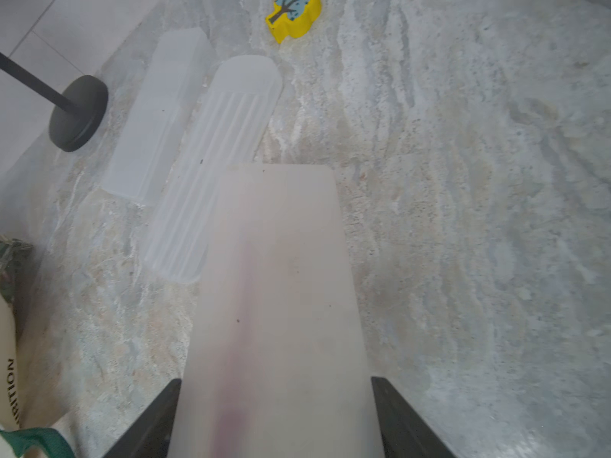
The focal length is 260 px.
- Distance of the spot at pixel [122, 72] from the lens (millimetres)?
- 371 millimeters
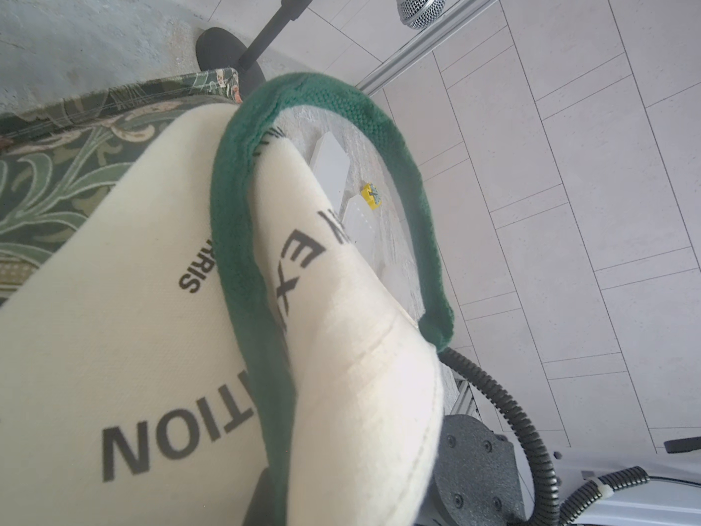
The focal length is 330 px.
- Distance of the spot at pixel [591, 252] from the lens (millimetres)?
- 760 millimeters
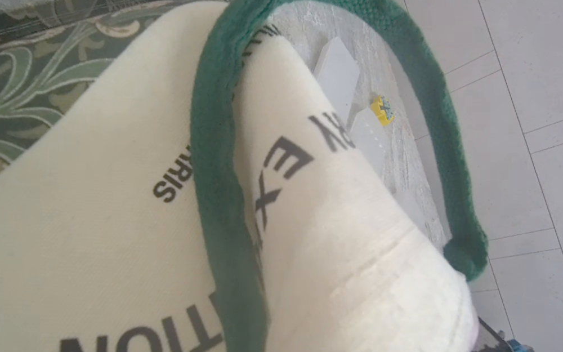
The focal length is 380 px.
- Distance of the spot at pixel [490, 37] from the lens (millimetres)?
- 779 millimeters
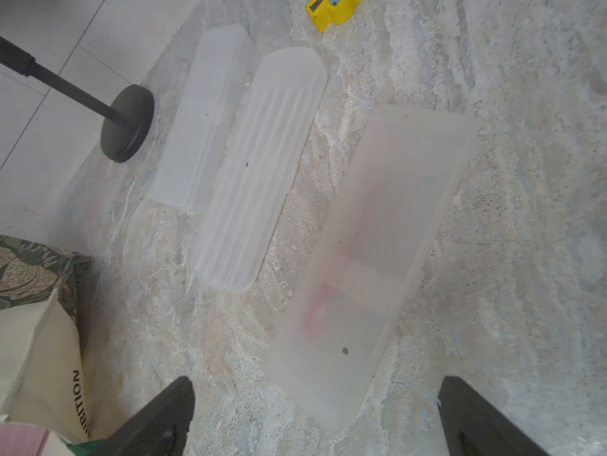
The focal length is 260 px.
- Distance of the spot at pixel [91, 257] from the lens (millimetres)?
- 395 millimeters
